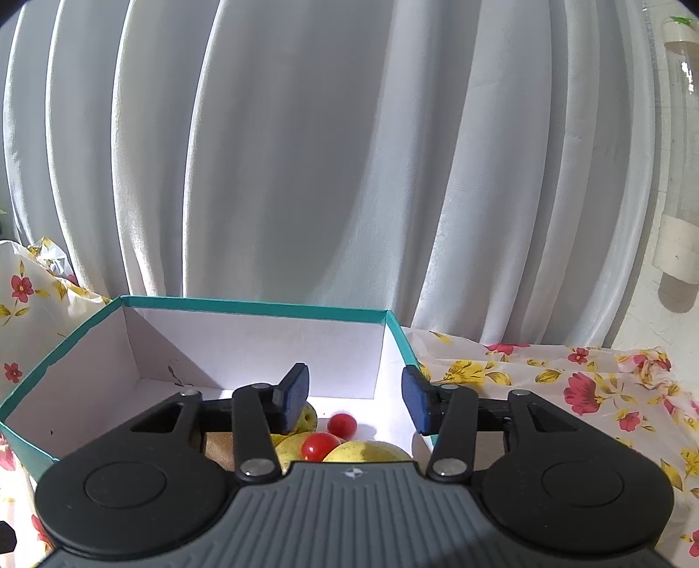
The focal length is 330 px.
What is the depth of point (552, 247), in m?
0.420
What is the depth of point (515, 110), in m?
0.335
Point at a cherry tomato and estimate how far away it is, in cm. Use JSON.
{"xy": [342, 425], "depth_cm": 27.7}
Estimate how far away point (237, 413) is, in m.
0.076
